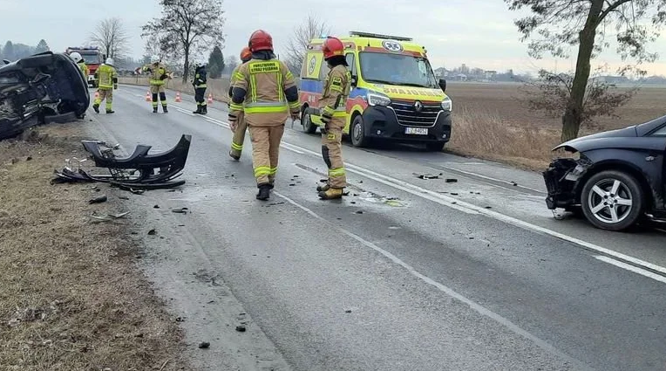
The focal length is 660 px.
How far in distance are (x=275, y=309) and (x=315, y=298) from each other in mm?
341

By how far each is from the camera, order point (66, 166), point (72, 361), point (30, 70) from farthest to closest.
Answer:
point (30, 70), point (66, 166), point (72, 361)

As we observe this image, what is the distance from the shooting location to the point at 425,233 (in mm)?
6470

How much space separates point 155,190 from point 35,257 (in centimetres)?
304

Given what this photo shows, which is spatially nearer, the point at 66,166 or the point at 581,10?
the point at 66,166

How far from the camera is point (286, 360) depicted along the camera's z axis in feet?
11.9

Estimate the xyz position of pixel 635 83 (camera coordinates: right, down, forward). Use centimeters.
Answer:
(722, -244, 1539)

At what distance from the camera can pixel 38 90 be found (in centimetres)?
1354

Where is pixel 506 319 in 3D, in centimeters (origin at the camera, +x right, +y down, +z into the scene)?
(112, 86, 424)

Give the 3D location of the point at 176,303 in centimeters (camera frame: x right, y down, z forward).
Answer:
(-102, 77, 441)

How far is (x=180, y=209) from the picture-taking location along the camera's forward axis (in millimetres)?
7271

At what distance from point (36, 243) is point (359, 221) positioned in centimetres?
305

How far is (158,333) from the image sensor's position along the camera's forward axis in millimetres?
3912

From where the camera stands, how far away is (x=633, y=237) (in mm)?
6388

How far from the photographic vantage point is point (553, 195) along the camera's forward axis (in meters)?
7.15

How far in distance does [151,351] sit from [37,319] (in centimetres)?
88

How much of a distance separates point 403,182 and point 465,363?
6.12 m

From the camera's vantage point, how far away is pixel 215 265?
529 centimetres

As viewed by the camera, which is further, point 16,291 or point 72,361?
point 16,291

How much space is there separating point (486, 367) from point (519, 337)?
0.49 m

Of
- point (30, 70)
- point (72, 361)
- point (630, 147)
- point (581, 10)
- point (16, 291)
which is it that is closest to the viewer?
point (72, 361)

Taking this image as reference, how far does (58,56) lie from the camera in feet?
45.9

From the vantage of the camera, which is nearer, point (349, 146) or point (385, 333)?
point (385, 333)
